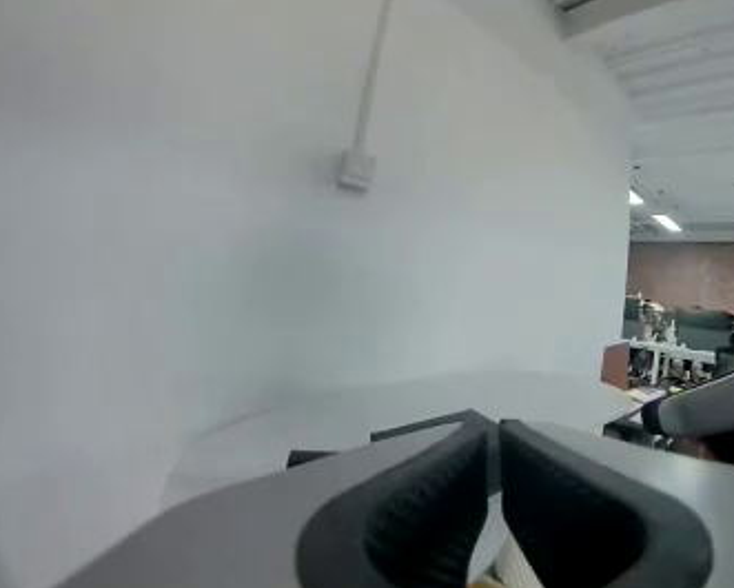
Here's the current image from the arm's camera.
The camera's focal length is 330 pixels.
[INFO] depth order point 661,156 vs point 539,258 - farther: point 661,156
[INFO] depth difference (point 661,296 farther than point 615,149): 8 feet
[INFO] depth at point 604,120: 5 feet
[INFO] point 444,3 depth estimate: 3 feet
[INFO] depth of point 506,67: 3 feet
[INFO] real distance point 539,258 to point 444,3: 4 feet
